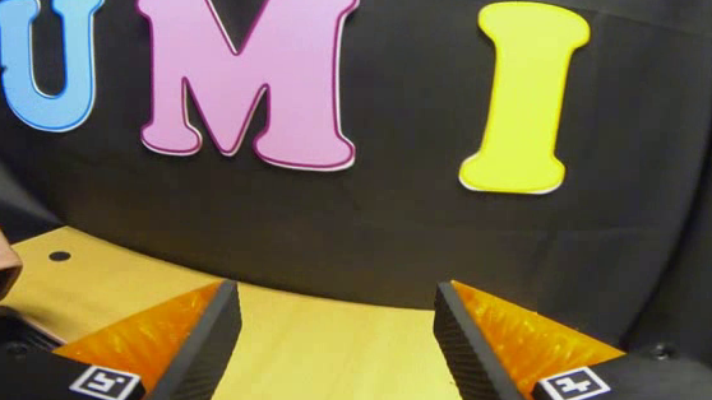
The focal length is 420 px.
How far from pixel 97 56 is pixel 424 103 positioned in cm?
57.0

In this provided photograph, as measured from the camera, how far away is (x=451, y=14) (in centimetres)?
49.2

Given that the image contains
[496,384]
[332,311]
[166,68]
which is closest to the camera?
[496,384]

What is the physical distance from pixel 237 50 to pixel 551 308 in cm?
73.3

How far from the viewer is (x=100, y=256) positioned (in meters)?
0.825

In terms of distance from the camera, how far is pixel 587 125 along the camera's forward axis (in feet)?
1.736

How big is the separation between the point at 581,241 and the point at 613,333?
0.304 metres

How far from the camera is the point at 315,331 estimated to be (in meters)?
0.678

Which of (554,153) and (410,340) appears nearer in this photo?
(554,153)

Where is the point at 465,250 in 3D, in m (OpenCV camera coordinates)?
(0.173, 0.097, 0.640)

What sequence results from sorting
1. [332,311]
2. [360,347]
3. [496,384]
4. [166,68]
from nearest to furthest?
[496,384]
[166,68]
[360,347]
[332,311]

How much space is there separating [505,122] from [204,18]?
1.579ft

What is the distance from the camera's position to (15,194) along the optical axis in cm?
82.8

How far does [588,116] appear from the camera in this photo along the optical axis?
524mm

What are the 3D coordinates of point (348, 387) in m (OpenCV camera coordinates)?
(-0.006, 0.319, 0.546)

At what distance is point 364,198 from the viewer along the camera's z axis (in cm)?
62.0

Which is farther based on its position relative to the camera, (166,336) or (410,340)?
(410,340)

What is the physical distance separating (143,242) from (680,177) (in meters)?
1.061

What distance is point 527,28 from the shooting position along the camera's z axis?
48.5 centimetres

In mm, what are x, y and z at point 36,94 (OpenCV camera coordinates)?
(-658, -200, 627)

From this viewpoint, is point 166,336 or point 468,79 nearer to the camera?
point 166,336

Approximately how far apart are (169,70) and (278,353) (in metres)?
0.542

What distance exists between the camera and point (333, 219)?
0.648 m
